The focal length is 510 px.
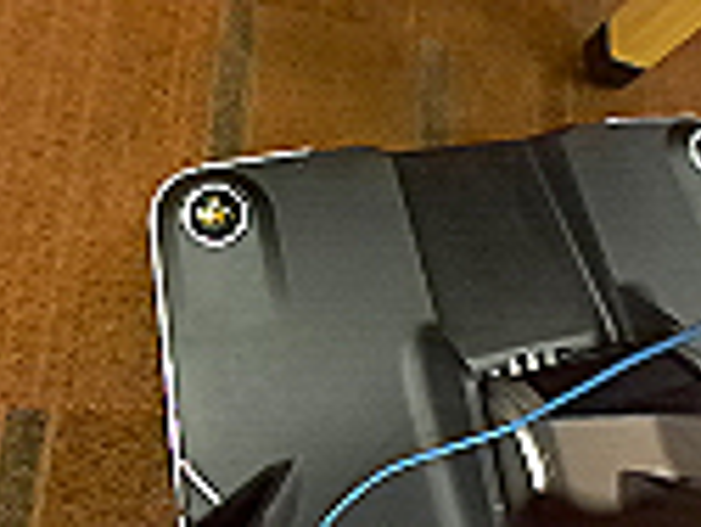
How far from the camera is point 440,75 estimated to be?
2.757ft

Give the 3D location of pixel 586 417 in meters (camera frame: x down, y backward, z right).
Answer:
(0.100, -0.320, 0.152)

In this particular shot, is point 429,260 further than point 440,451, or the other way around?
point 429,260

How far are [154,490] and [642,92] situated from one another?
102.4cm

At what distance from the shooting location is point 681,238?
1.675 ft

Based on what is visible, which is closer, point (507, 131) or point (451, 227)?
point (451, 227)

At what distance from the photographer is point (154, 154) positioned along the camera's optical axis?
0.727 m

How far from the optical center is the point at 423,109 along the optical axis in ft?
2.697

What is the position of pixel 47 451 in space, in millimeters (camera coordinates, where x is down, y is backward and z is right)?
(227, -633, -365)

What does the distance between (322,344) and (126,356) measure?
36.1cm

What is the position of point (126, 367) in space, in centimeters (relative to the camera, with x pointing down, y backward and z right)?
(13.2, -66.3, -28.5)

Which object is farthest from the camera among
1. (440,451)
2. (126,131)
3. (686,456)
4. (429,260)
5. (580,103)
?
(580,103)

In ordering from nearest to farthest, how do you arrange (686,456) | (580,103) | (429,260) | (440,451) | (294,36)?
(686,456) → (440,451) → (429,260) → (294,36) → (580,103)

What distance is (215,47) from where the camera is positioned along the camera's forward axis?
30.51 inches

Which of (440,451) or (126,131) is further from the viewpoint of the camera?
(126,131)

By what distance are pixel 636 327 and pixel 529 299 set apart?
10.2cm

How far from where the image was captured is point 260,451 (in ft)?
1.274

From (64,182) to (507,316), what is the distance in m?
0.596

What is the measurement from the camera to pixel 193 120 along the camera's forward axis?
2.452 ft

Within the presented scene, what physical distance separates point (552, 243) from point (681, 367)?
166 mm

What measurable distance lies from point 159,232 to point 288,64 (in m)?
0.461

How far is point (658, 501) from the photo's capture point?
21.8cm

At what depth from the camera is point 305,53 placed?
0.802m
